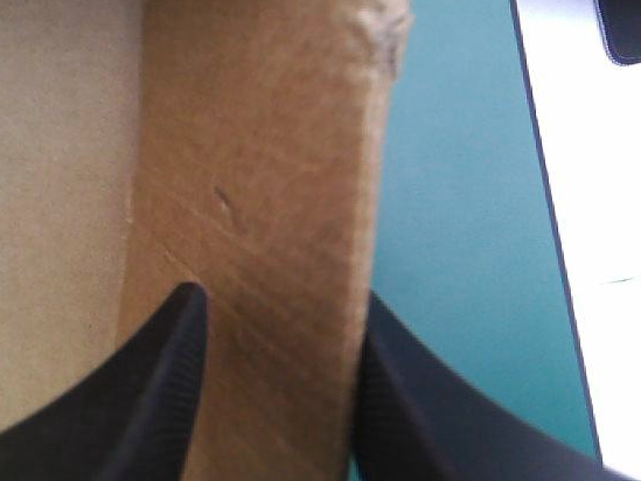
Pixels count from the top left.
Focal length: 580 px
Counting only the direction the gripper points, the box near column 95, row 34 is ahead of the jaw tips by 12.3cm.
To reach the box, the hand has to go left.
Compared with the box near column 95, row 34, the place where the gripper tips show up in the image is lower.
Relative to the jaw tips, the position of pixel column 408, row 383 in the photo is lower.
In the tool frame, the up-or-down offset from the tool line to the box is 4.5cm up.
